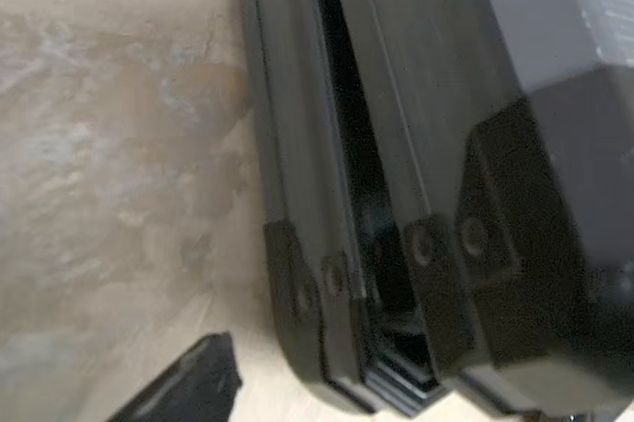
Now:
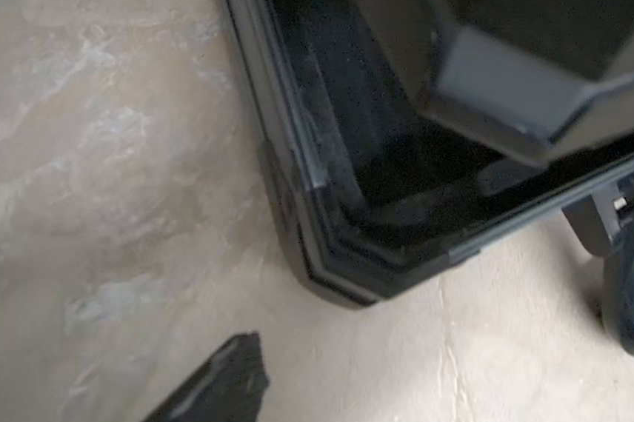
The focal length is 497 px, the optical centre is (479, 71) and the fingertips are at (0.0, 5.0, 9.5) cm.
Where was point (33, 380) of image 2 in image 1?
out of view
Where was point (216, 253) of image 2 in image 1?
[153, 308]
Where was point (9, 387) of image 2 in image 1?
out of view
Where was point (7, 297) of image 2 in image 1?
out of view
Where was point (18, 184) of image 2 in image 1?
out of view
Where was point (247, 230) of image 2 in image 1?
[188, 285]
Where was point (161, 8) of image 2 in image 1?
[138, 18]
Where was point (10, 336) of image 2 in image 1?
out of view
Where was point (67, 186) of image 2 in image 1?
out of view
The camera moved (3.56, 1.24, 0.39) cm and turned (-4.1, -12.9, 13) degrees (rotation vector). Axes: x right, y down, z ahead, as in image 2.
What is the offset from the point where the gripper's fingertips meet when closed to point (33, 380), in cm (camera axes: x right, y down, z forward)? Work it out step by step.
Match in image 1: out of view, so can't triangulate
Estimated depth ≈ 11.4 cm
Right of the camera ≈ -10.2 cm
Down from the camera ≈ 6.7 cm
Offset = (right, down, depth) − fingertips = (-10.2, 6.7, 11.4) − (0.0, 5.0, 9.5) = (-10.2, 1.7, 1.9) cm
Is that point where the fingertips would close? no
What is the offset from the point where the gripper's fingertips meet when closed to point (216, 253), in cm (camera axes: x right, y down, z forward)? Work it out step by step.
Match in image 1: (153, 308)
Lens distortion: small
With the camera's turn undone = (153, 308) rotated by (4.1, 12.9, -13) degrees = (349, 292)
Disparity in x = 349 − 216 = 133 px
Pixels from centre = 349 − 479 = -130 px
Depth = (focal length × move right − pixels from centre × move ahead) ÷ disparity = (497 × 3.56 − (-130) × 0.39) ÷ 133 = (1769.32 − (-50.7)) ÷ 133 = 1820.02 ÷ 133 = 13.7 cm
Right of the camera ≈ -7.2 cm
Down from the camera ≈ 4.7 cm
Offset = (right, down, depth) − fingertips = (-7.2, 4.7, 13.7) − (0.0, 5.0, 9.5) = (-7.2, -0.3, 4.2) cm
Is that point where the fingertips would close? no
